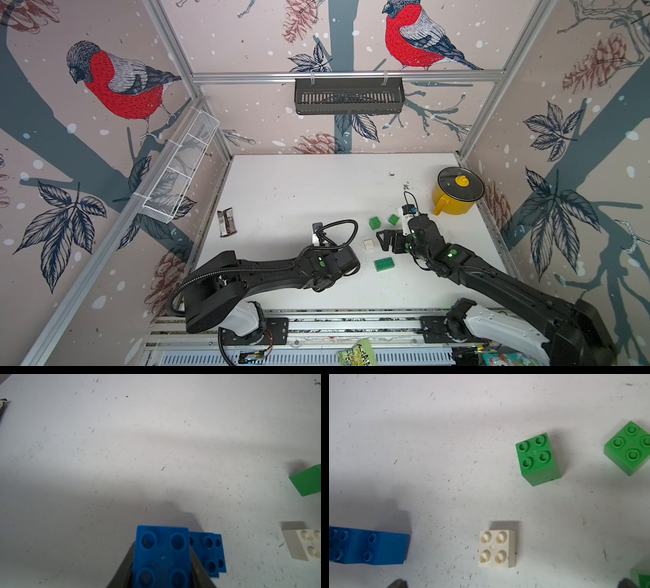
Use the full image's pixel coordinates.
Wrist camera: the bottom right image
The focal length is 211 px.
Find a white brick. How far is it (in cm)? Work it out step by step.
Position in the image: (496, 549)
Edges: (479, 549), (515, 549)
Span in pixels = 515 - 479 = 36 px
True span: about 3.5 cm
Distance = focal length * true span / span in pixels = 211 * 3.5 / 36 = 20.5 cm
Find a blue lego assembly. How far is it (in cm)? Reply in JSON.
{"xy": [360, 548], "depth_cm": 21.8}
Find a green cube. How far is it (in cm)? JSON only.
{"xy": [538, 458], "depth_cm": 18.9}
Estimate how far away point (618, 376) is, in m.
0.229
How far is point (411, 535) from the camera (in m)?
0.263
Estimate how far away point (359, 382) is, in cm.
42.2
